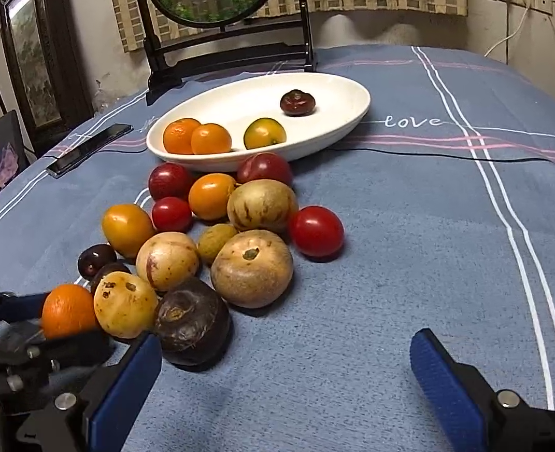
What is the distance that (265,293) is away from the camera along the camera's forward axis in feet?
0.508

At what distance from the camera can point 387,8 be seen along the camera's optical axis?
891mm

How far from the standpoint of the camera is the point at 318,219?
0.182 meters

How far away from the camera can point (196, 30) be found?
1156mm

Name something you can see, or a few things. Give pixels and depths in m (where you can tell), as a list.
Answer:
- white dish (344,119)
- orange (67,311): 0.141 m

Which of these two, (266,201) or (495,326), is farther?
(266,201)

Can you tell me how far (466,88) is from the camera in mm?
372

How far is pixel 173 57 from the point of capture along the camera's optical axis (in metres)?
1.277

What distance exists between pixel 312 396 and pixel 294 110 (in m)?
0.311

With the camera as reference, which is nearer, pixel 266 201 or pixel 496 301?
pixel 496 301

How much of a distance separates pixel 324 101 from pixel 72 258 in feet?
1.086

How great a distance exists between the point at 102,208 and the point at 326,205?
0.219m

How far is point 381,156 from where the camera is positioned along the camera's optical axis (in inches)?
10.51

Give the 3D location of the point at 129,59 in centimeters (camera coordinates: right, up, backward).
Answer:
(-74.4, 84.2, -132.6)

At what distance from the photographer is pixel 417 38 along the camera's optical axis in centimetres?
95.9

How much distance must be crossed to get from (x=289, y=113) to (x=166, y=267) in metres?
0.254

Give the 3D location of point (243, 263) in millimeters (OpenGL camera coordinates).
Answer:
(-17, -19, -159)

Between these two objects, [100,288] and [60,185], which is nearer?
[100,288]
